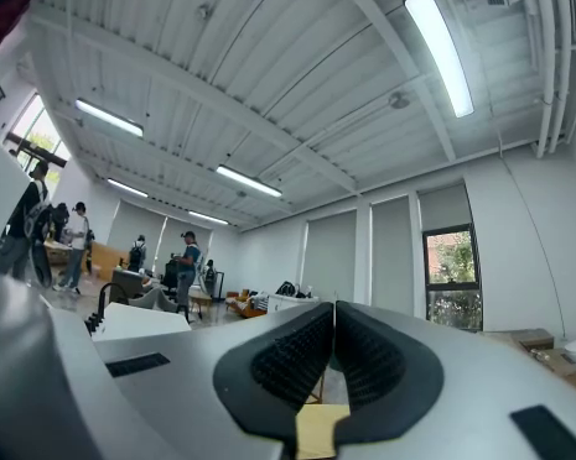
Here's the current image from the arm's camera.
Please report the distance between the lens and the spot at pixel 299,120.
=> 2.25m
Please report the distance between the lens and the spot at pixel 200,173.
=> 3.83m
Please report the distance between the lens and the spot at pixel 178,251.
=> 6.47m
